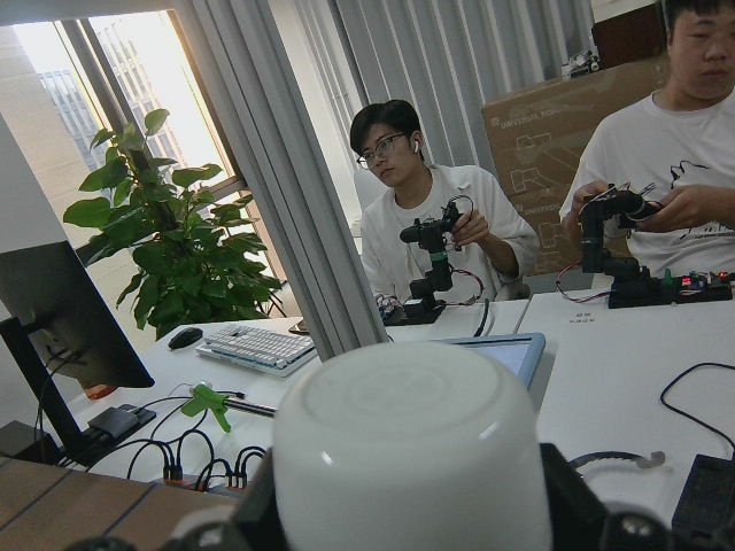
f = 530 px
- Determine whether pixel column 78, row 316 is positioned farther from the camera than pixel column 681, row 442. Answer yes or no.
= Yes
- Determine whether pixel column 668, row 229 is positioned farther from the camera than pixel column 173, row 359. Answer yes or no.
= No
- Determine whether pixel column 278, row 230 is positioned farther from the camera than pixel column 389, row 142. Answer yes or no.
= No
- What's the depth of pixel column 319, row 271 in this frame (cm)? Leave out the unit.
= 43.4
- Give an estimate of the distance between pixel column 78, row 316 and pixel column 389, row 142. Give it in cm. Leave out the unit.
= 84.0
